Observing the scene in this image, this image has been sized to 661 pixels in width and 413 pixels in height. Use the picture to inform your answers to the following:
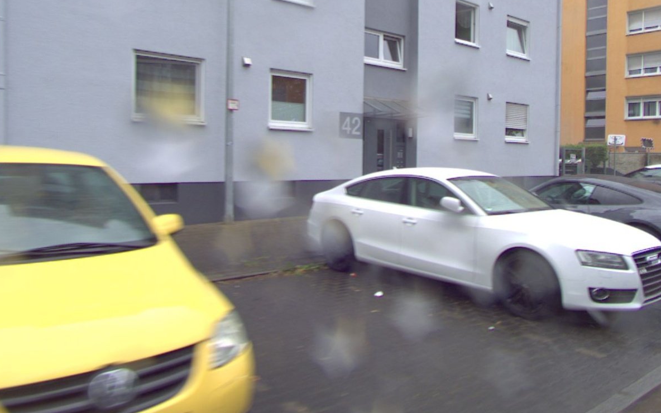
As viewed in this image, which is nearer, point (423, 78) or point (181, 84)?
point (181, 84)

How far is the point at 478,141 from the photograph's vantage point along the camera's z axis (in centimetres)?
1688

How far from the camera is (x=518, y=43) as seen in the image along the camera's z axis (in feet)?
62.1

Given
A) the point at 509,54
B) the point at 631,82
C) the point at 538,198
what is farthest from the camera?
the point at 631,82

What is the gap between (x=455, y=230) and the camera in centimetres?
611

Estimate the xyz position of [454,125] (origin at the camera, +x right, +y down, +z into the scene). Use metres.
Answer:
(3.61, -2.28, 16.09)

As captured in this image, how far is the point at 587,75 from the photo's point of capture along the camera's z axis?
39085 mm

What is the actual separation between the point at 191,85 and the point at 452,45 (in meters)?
8.36

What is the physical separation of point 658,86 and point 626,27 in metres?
4.51

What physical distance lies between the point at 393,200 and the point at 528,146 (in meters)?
13.4

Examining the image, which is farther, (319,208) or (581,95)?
(581,95)

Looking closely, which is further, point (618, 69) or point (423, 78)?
point (618, 69)

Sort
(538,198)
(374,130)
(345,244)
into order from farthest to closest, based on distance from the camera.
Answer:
1. (374,130)
2. (345,244)
3. (538,198)

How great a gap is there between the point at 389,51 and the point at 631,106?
28504mm

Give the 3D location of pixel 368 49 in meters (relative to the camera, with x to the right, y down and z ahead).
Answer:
(1.14, -4.52, 16.37)

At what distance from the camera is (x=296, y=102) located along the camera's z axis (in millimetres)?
14661

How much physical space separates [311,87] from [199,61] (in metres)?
2.86

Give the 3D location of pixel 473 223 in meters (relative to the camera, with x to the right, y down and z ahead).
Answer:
(1.51, 0.17, 5.95)

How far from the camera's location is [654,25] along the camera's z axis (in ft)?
118

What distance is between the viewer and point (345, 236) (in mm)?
7486

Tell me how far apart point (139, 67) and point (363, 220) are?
18.5ft

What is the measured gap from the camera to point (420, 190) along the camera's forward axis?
23.3 feet

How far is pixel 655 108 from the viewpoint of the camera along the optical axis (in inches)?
1439
